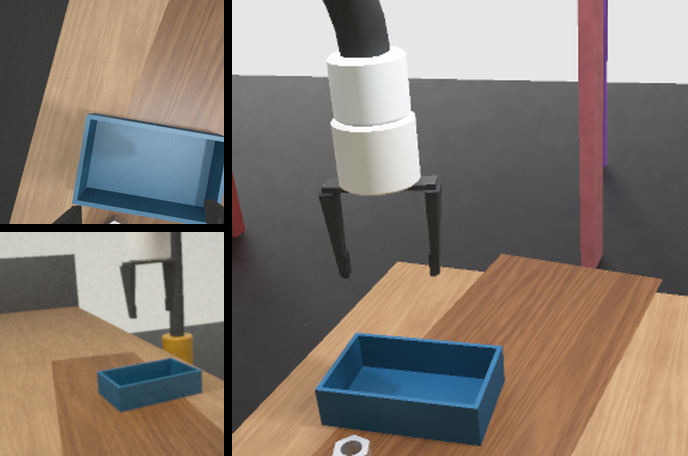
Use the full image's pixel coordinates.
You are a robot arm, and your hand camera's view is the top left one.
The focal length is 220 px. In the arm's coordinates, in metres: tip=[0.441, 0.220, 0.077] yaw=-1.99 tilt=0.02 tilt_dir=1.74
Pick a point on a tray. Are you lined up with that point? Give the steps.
Tray: at (150, 168)
Where the gripper would land: (143, 158)
Offset right in the picture: about 0.009 m
Offset up in the picture: about -0.013 m
Picture right, in the arm's axes = (cos(yaw), sin(yaw)) = (cos(-1.99), sin(-1.99)) = (-0.407, -0.913)
Picture up, in the arm's axes = (-sin(yaw), cos(yaw)) = (0.913, -0.407)
Move = offset right * picture right + offset up * picture up = 0.009 * (-0.407, -0.913) + (-0.013) * (0.913, -0.407) = (-0.016, -0.003) m
New position = tip + move = (0.441, 0.220) + (-0.016, -0.003) = (0.425, 0.217) m
Length of the move = sqrt((-0.016)^2 + (-0.003)^2) = 0.016 m
Lined up (within 0.02 m)? 0.016 < 0.02, so yes
